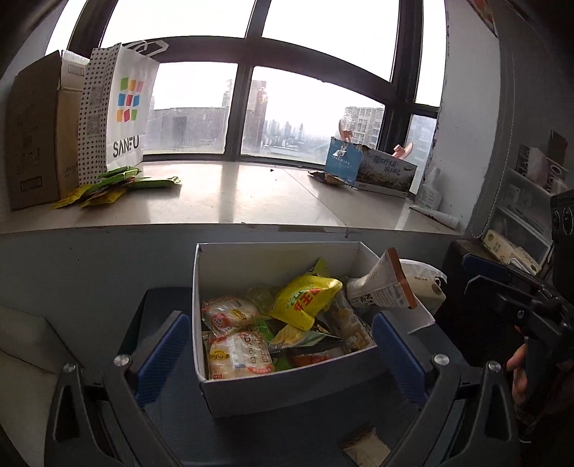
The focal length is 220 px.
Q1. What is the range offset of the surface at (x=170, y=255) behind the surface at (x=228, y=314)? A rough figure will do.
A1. 7 cm

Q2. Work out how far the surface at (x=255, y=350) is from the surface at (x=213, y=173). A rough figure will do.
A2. 52 cm

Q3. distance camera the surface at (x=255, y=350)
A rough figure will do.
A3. 24 cm

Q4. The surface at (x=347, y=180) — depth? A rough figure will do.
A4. 76 cm

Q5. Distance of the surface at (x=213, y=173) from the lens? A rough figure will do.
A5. 60 cm

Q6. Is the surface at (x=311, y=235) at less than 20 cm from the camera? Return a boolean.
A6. false

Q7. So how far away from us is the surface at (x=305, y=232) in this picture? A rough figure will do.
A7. 40 cm

